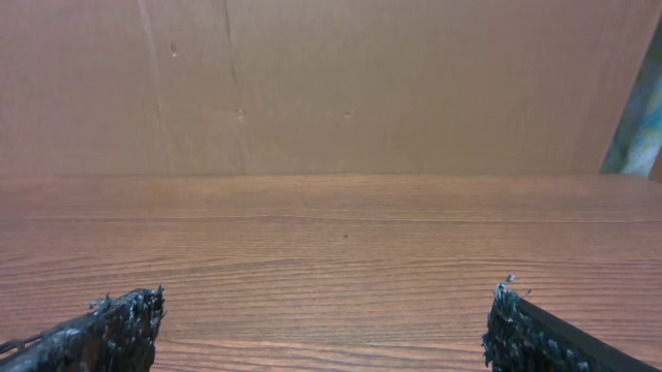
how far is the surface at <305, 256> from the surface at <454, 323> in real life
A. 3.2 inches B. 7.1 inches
B
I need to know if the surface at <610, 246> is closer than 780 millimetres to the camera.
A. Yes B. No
A
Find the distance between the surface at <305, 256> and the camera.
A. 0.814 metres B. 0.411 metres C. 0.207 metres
B
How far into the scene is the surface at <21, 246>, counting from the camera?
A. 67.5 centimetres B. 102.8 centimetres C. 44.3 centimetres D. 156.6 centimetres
C
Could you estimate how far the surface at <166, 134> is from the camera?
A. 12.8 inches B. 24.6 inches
B
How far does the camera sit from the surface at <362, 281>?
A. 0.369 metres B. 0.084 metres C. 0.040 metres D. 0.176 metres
A
